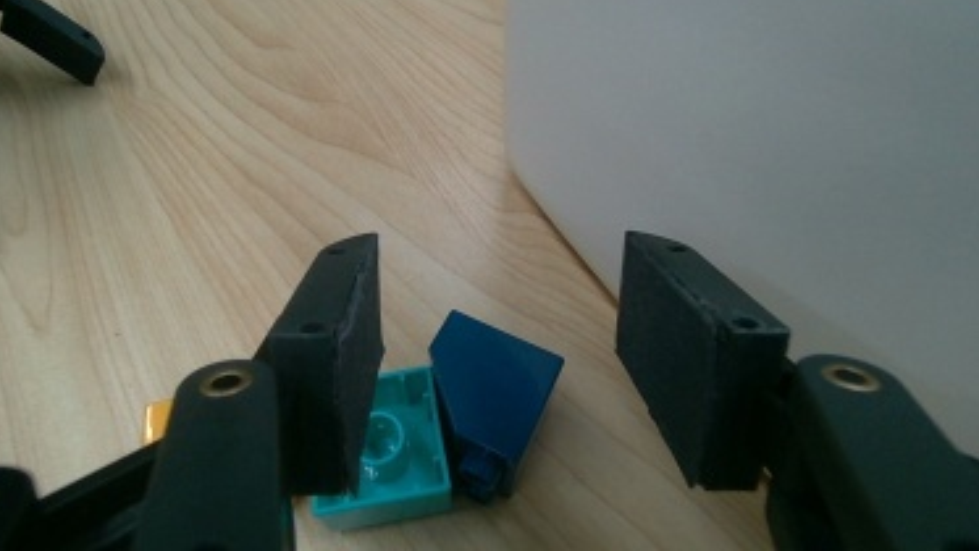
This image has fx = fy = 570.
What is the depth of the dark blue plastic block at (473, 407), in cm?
13.5
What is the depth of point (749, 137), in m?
0.100
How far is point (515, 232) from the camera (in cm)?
20.4
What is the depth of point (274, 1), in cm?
30.4
